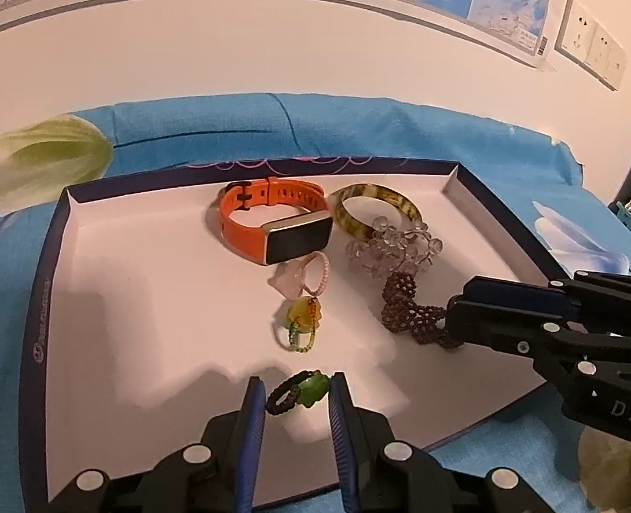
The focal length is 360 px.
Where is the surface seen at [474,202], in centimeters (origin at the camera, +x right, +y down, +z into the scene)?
(12.9, -4.6, 26.9)

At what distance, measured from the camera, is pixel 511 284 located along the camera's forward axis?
15.2 cm

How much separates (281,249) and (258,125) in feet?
0.467

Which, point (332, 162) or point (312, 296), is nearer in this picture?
point (312, 296)

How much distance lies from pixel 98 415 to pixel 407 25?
376mm

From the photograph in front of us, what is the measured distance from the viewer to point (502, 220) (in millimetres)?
247

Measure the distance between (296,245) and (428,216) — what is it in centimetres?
12.0

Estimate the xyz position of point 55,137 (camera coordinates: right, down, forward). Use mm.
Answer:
(-200, -100, 213)

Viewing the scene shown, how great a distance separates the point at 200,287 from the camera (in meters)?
0.172

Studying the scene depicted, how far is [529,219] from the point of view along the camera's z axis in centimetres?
30.4

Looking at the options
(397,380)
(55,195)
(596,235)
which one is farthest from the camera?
(596,235)

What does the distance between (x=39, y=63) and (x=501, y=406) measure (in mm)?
382

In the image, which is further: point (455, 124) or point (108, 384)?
point (455, 124)

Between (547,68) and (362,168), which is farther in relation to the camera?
(547,68)

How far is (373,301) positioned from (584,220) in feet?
1.162

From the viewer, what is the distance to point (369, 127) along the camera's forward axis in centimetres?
32.0

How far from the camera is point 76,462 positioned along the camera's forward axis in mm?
93

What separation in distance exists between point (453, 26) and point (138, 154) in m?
0.327

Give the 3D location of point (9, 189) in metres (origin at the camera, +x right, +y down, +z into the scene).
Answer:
(-0.248, -0.065, 0.209)

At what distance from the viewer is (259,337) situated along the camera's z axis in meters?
0.157

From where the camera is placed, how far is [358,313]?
17.9cm

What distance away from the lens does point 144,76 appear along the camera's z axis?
0.234m

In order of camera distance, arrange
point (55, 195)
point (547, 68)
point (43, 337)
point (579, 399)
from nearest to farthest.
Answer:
1. point (579, 399)
2. point (43, 337)
3. point (55, 195)
4. point (547, 68)
